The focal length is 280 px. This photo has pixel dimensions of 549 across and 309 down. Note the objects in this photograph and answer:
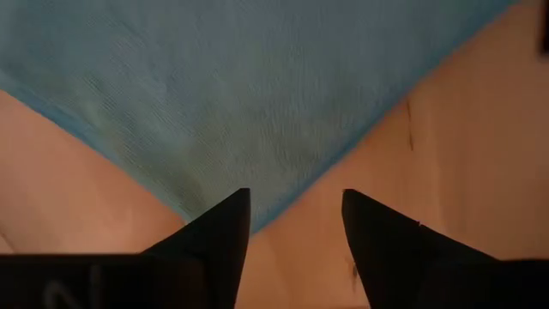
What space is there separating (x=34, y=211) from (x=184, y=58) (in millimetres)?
142

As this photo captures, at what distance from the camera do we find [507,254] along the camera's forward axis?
0.456 feet

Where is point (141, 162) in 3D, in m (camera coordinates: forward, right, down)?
(0.146, -0.071, 0.003)

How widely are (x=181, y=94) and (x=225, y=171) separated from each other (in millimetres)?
42

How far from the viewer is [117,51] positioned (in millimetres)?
124

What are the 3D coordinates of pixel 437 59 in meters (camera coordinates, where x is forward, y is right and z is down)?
(0.109, 0.063, -0.038)

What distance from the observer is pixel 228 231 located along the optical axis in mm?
74

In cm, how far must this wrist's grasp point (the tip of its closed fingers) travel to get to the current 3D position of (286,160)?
3.1

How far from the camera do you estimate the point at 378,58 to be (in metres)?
0.11

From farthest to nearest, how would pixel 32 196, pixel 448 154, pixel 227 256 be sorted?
pixel 32 196
pixel 448 154
pixel 227 256

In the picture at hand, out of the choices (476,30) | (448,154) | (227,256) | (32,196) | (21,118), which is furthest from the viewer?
(32,196)

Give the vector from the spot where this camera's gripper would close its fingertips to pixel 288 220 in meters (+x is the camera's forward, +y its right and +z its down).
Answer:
(0.039, -0.004, 0.015)

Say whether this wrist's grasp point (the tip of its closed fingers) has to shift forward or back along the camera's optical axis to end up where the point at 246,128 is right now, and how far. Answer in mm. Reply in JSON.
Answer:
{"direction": "forward", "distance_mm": 22}

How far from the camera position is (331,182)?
0.14 meters

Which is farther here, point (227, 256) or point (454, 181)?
point (454, 181)

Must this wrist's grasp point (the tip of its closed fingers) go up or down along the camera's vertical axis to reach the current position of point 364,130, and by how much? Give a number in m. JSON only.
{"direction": "up", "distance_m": 0.031}

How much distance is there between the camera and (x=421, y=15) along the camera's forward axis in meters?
0.10

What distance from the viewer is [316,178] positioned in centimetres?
13.6

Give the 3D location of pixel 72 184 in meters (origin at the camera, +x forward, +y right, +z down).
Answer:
(0.158, -0.118, 0.016)

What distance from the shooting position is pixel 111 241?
17.2 cm

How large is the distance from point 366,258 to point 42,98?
0.17 m

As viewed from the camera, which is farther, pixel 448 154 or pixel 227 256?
pixel 448 154

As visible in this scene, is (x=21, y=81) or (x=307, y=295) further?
(x=307, y=295)

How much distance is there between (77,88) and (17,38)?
32 millimetres

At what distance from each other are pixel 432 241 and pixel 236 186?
0.323ft

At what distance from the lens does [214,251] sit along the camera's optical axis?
0.206 ft
